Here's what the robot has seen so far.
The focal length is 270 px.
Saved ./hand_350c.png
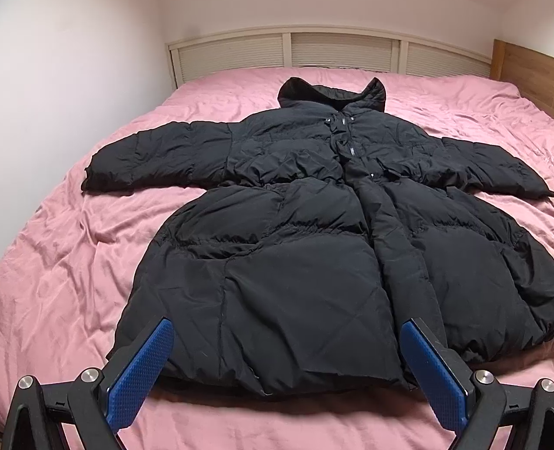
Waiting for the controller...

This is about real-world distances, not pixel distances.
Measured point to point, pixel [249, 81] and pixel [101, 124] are 29.2 inches apart.
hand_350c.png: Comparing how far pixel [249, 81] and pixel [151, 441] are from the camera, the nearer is pixel [151, 441].
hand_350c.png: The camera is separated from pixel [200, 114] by 32.5 inches.
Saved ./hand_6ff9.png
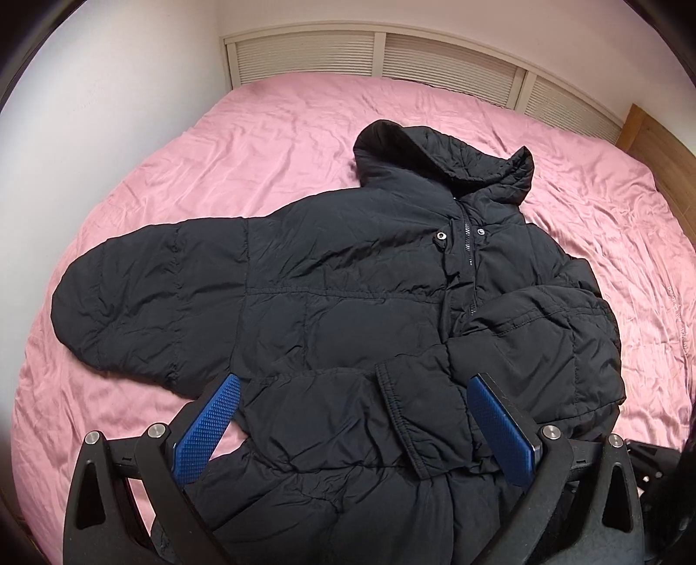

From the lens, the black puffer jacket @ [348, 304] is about 11.0 inches away.
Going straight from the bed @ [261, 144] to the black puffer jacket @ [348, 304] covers 18.0 inches.
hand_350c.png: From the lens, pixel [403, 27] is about 46.7 inches away.
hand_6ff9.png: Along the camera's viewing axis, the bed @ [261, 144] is 19.8 inches out.
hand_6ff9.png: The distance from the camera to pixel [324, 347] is 10.0 inches.
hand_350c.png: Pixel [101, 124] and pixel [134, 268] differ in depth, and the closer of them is pixel [134, 268].
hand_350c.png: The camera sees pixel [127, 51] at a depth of 41.2 inches.
